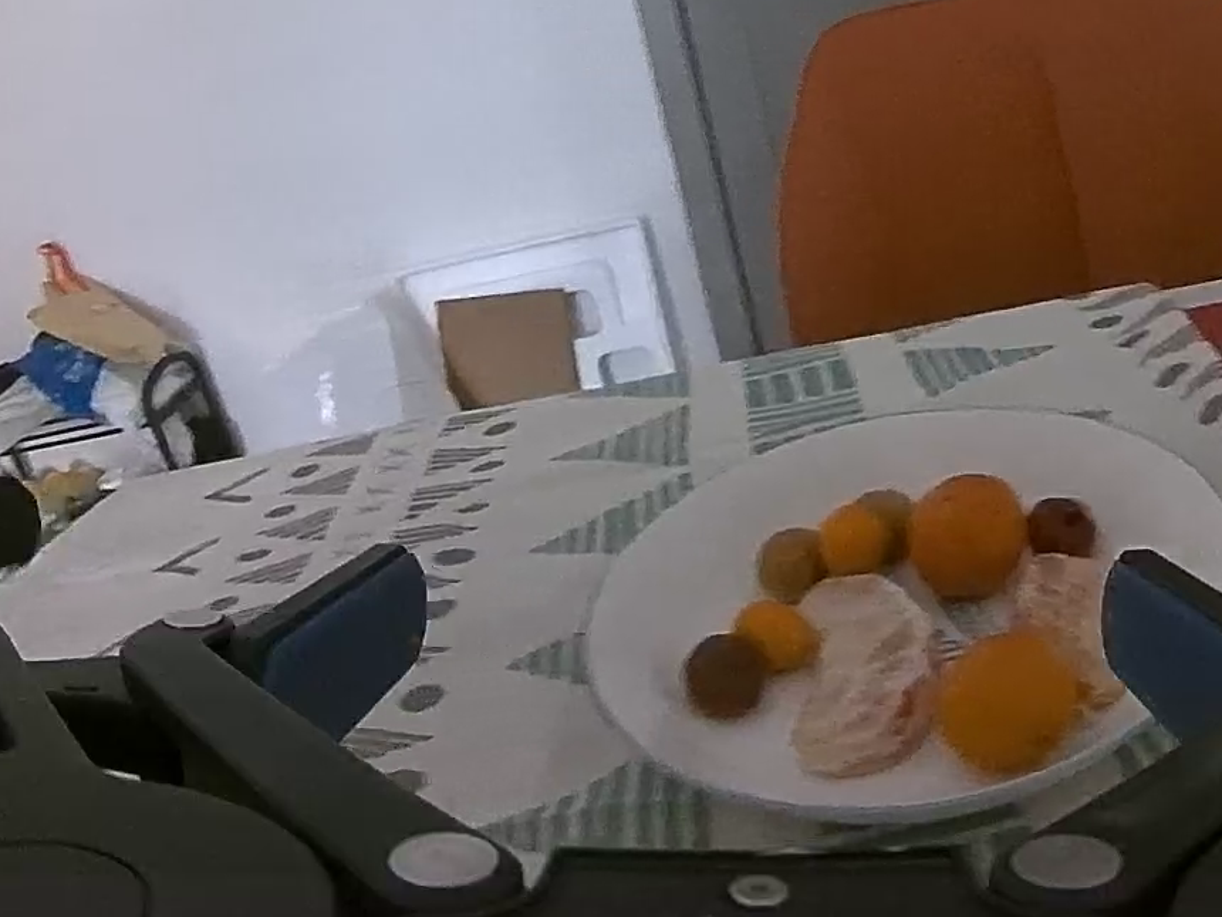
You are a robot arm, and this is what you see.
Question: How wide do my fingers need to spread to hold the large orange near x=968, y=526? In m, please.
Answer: 0.039

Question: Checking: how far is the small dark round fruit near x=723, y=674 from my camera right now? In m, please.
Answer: 0.321

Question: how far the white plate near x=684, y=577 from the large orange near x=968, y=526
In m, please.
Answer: 0.102

